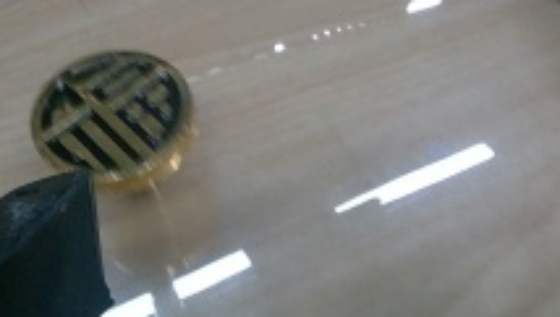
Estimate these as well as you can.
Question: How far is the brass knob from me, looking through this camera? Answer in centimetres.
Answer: 11.8

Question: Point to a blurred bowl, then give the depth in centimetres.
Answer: no blurred bowl in this image

